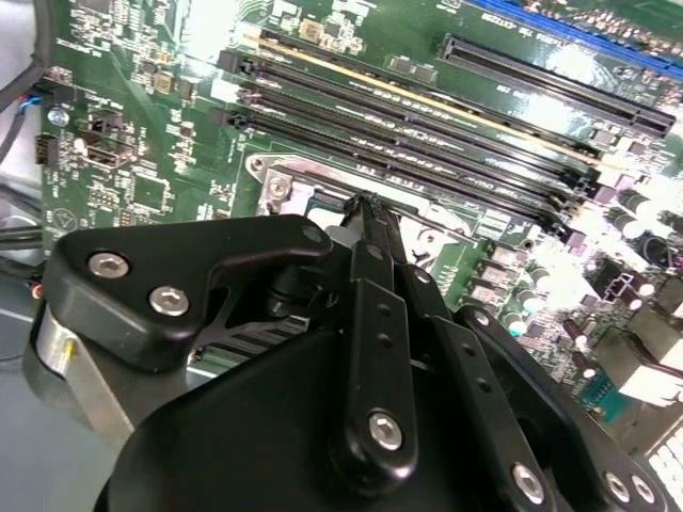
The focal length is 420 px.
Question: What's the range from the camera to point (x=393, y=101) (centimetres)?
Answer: 16.7 cm

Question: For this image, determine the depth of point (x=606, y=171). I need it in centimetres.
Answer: 15.3 cm

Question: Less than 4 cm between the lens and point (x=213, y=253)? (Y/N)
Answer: N

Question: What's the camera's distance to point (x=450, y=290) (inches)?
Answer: 8.1 in

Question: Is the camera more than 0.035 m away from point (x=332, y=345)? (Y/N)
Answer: Y

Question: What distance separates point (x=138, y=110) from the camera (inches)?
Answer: 7.1 in

